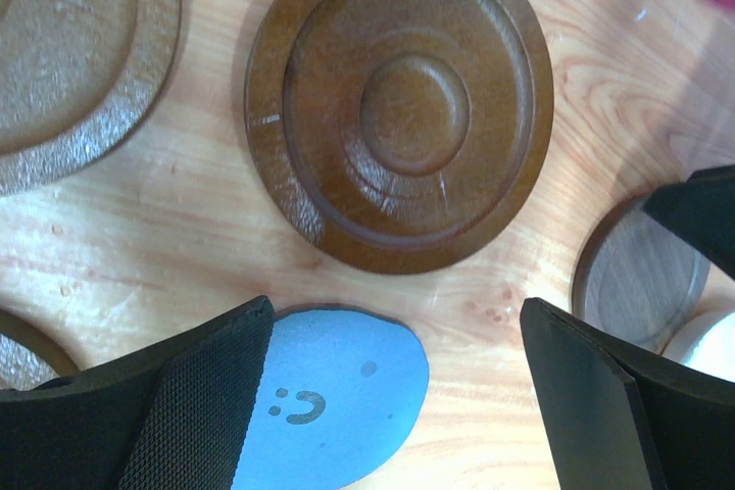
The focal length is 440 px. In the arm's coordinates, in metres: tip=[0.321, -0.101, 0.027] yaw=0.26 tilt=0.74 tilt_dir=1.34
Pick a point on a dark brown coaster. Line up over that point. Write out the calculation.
Dark brown coaster: pixel (400, 87)
Going straight down, the gripper lands at: (372, 287)
Offset right in the picture ≈ 0.006 m
Offset up in the picture ≈ 0.071 m
Picture right, in the arm's axes = (cos(yaw), sin(yaw)) = (cos(0.26), sin(0.26)) = (0.966, 0.257)
Picture up, in the arm's axes = (-sin(yaw), cos(yaw)) = (-0.257, 0.966)
Move = offset right × picture right + offset up × picture up = 0.006 × (0.966, 0.257) + 0.071 × (-0.257, 0.966) = (-0.012, 0.070) m
New position = tip + move = (0.321, -0.101) + (-0.012, 0.070) = (0.309, -0.031) m
Distance to move = √((-0.012)² + 0.070²) = 0.071 m
Lined up before the move (within 0.02 m)? 0.071 ≥ 0.02, so no
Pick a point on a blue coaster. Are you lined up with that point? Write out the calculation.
Blue coaster: pixel (346, 366)
Going straight down, the gripper lands at: (372, 287)
Offset right in the picture ≈ -0.010 m
Offset up in the picture ≈ -0.031 m
Picture right, in the arm's axes = (cos(yaw), sin(yaw)) = (cos(0.26), sin(0.26)) = (0.966, 0.257)
Picture up, in the arm's axes = (-sin(yaw), cos(yaw)) = (-0.257, 0.966)
Move = offset right × picture right + offset up × picture up = -0.010 × (0.966, 0.257) + (-0.031) × (-0.257, 0.966) = (-0.002, -0.033) m
New position = tip + move = (0.321, -0.101) + (-0.002, -0.033) = (0.319, -0.134) m
Distance to move = √((-0.002)² + (-0.033)²) = 0.033 m
Lined up (within 0.02 m)? 0.033 ≥ 0.02, so no
